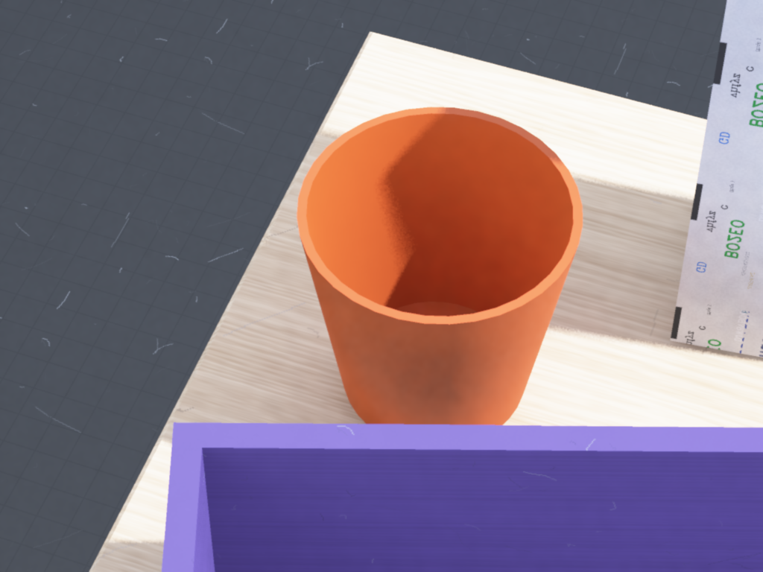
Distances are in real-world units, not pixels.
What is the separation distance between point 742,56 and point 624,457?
0.125 m

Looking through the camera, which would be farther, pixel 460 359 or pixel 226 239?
pixel 226 239

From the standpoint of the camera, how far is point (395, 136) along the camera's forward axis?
74.9 centimetres

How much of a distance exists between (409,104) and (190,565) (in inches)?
10.64

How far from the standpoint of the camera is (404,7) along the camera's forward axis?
177.8cm

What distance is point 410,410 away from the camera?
744mm

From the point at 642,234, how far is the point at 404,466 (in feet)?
0.601

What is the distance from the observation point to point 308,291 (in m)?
0.809

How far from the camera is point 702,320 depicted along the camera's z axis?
78.2cm

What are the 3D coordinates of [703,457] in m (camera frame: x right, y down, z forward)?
(0.096, 0.051, 0.678)

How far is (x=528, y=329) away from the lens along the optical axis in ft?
2.347

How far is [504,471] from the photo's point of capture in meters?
0.685

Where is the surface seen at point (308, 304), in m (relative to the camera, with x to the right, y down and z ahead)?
(-0.026, 0.007, 0.805)

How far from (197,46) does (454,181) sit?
1012mm

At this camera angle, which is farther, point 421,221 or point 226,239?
point 226,239

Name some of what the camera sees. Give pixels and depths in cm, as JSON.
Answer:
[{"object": "cup", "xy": [441, 252], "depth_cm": 78.6}]

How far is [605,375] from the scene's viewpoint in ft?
2.579

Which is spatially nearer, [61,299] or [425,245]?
[425,245]
